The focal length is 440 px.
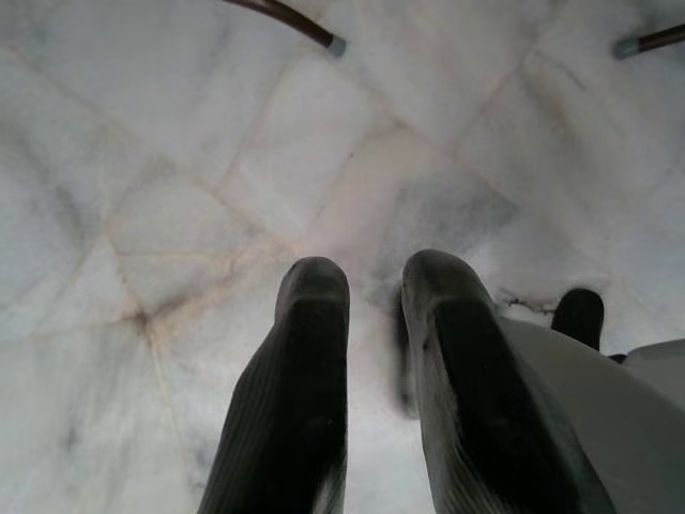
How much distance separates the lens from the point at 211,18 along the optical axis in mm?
647

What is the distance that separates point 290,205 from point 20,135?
422mm

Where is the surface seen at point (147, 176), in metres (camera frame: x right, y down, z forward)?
(-0.300, -0.120, 0.651)

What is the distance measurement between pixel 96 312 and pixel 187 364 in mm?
160

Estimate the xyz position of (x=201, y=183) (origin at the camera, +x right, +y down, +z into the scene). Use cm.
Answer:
(-21.7, -10.8, 65.1)

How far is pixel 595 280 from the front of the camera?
65.4 centimetres

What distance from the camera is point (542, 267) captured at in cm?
65.3

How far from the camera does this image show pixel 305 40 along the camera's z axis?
0.647 meters

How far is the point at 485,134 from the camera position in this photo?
650 millimetres

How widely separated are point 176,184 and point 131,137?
0.099 meters

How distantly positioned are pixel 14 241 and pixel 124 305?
7.65 inches

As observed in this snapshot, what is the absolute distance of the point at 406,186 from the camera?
2.136ft

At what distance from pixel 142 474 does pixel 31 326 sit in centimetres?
28.4

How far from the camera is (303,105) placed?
649mm

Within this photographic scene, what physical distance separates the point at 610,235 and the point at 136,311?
2.383 feet

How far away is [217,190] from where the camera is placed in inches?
25.63

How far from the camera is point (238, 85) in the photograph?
649 millimetres

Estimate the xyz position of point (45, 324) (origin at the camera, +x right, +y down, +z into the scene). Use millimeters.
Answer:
(-459, 106, 658)
